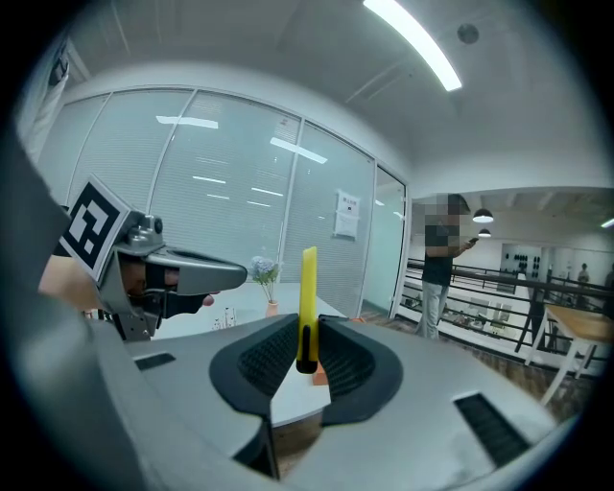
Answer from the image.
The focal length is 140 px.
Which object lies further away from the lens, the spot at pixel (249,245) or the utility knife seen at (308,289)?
the spot at pixel (249,245)
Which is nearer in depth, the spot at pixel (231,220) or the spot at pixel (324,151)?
the spot at pixel (231,220)
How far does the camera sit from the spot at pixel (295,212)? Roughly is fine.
127cm
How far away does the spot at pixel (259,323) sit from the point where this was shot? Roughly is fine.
8cm
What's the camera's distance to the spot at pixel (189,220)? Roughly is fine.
88cm
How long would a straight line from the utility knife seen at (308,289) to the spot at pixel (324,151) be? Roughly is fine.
162cm
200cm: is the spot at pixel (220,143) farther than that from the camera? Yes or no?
no
